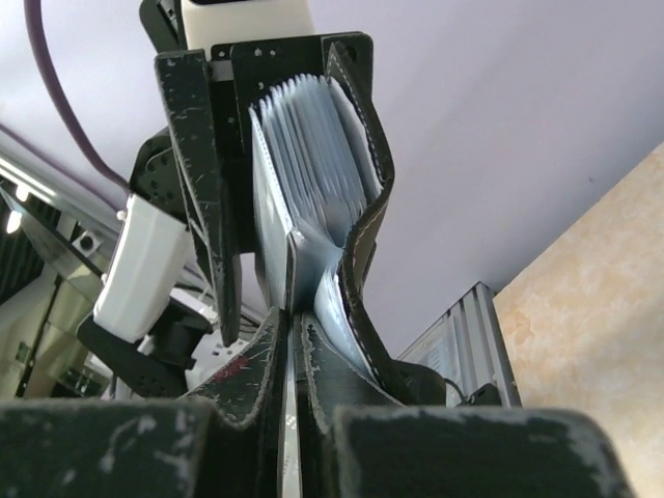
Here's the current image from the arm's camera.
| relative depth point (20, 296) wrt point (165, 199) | 144.9 in. |
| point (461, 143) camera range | 24.9 in. |
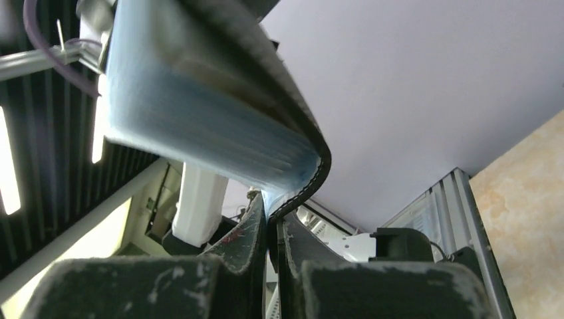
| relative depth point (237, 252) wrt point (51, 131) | -91.1 in. |
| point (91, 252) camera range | 162.7 in. |
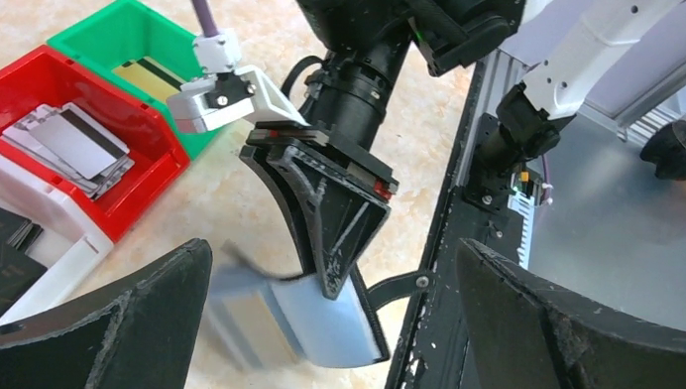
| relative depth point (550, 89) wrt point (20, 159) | 6.4 in. |
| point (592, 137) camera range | 31.8 in. |
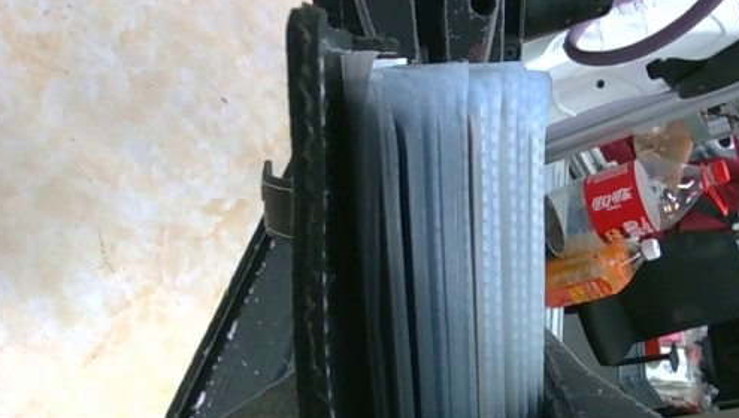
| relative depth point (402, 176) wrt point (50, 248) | -13.5 in. |
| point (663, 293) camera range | 108.2 in. |
